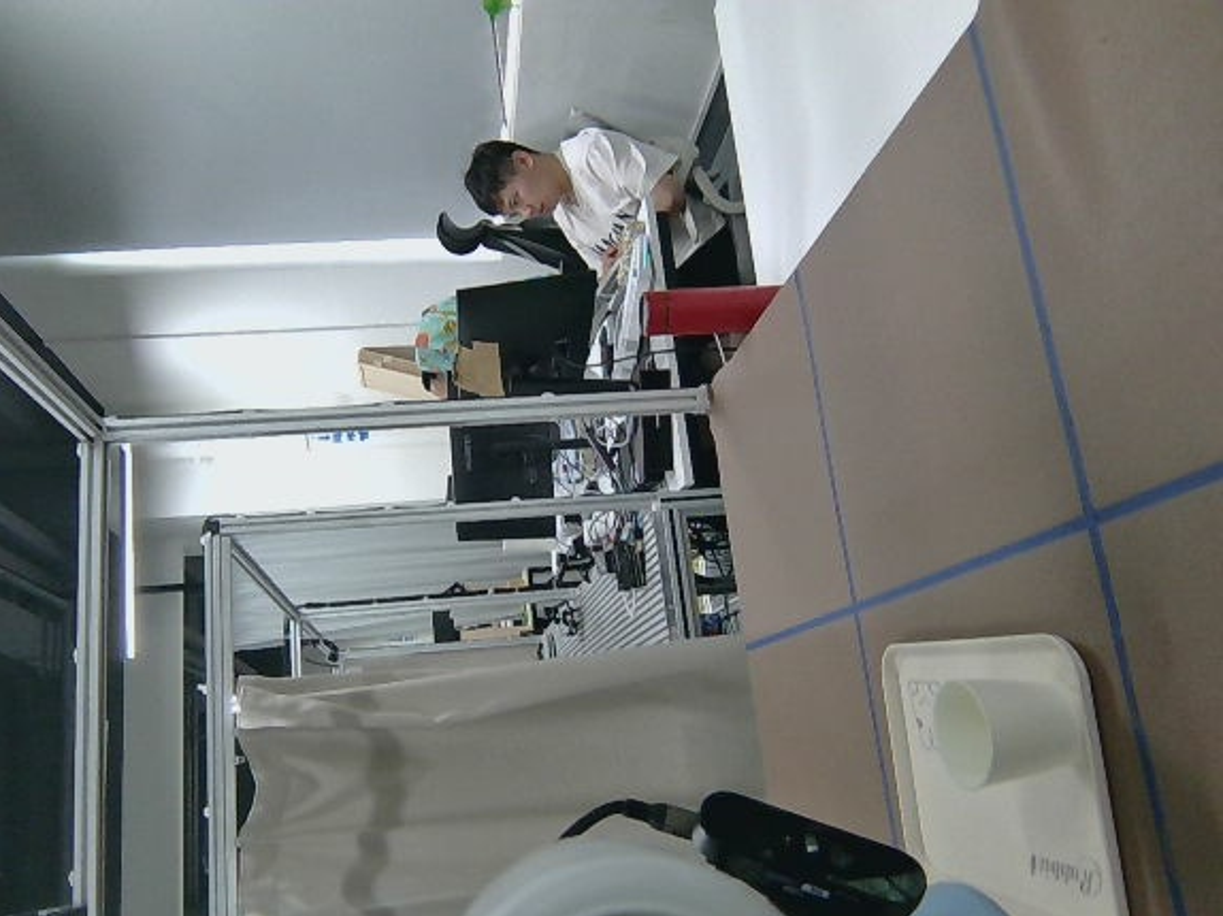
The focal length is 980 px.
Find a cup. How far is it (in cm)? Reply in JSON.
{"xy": [1002, 729], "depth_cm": 67.1}
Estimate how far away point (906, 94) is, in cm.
107.5
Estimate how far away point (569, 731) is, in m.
1.961
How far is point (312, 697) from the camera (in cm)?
195.0
